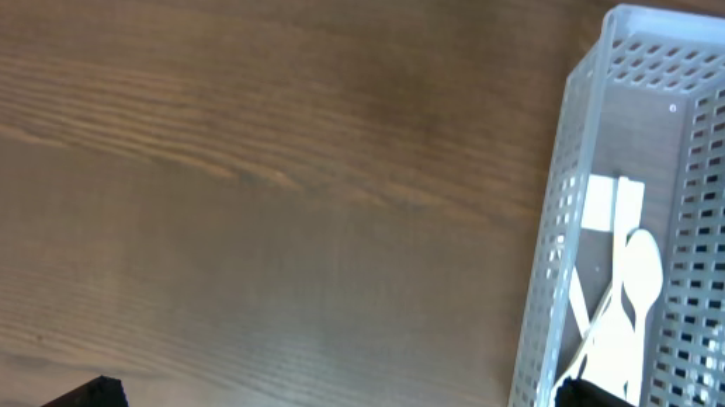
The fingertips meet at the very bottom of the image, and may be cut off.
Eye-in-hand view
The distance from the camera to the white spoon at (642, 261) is 36.8 cm.
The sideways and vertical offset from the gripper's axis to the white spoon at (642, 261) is 25.1 cm right and 10.4 cm down.
